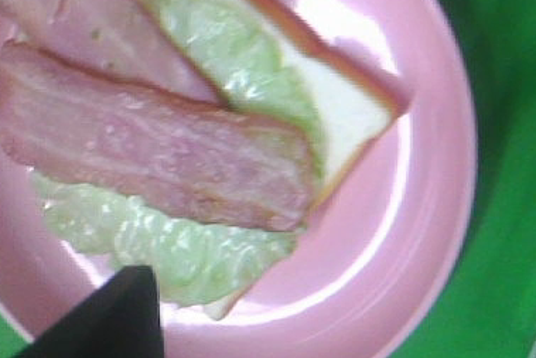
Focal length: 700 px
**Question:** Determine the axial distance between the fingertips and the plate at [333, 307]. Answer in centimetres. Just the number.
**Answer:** 13.2

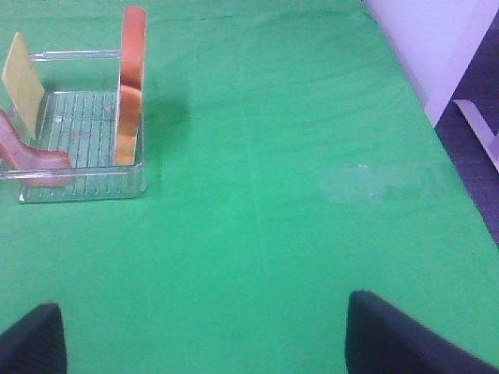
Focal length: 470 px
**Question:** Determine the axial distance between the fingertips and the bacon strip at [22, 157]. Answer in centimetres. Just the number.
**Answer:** 33.8

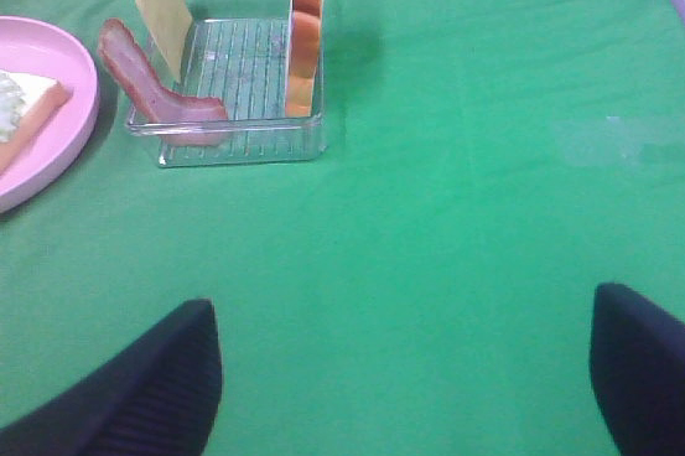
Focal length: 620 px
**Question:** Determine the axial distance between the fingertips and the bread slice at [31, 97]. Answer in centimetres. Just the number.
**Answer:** 35.8

